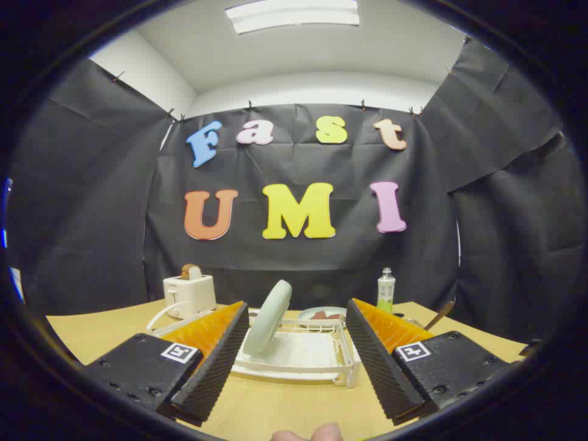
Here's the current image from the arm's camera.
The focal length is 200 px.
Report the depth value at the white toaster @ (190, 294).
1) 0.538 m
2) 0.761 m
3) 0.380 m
1) 0.538 m
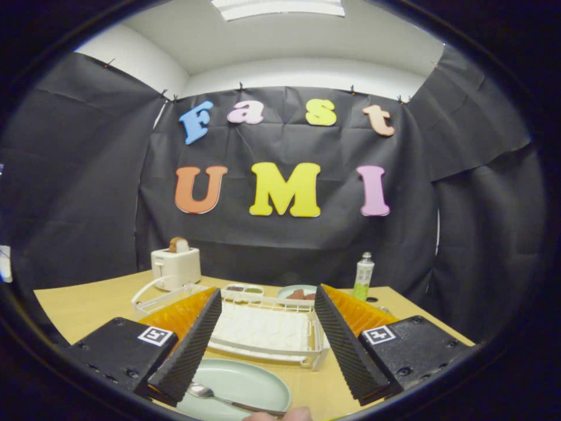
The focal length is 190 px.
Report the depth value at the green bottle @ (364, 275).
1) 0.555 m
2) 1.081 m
1) 0.555 m
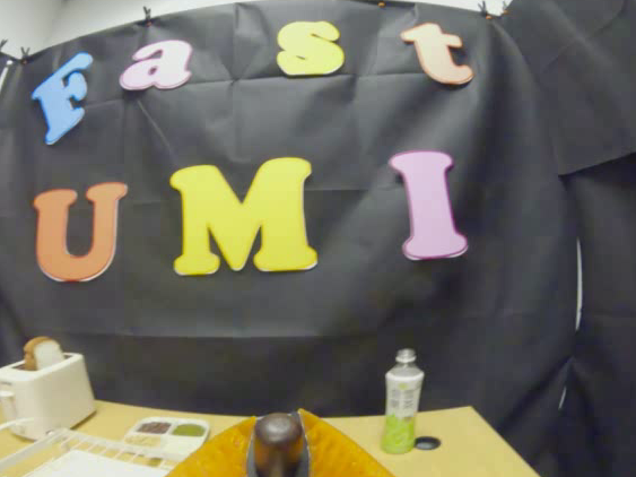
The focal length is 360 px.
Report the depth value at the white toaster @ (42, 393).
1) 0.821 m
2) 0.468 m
2) 0.468 m
